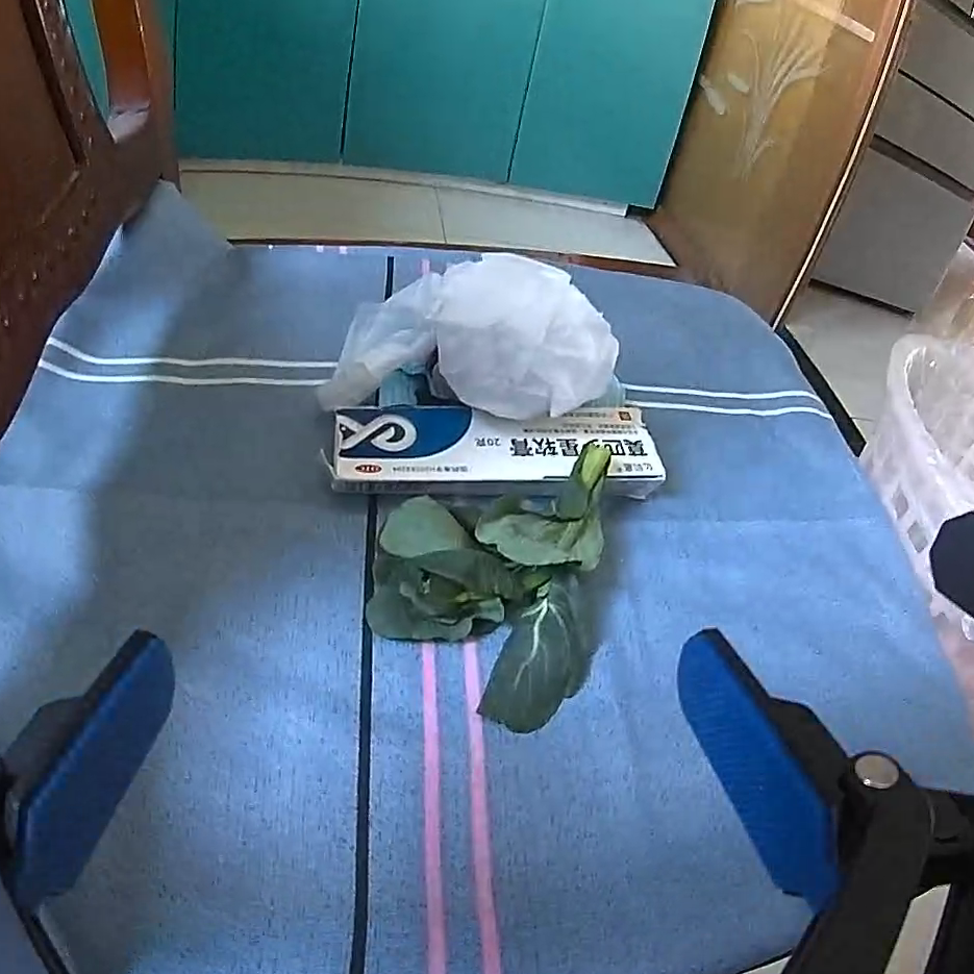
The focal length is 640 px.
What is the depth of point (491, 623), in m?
0.217
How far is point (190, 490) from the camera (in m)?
0.241
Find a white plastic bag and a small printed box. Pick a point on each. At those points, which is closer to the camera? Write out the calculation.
White plastic bag: at (521, 346), depth ≈ 22.2 cm
Small printed box: at (457, 450), depth ≈ 24.7 cm
Comparison: 22.2 < 24.7
Closer to the camera: white plastic bag
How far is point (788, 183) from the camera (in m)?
1.026
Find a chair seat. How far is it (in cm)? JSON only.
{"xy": [330, 858], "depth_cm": 15.5}
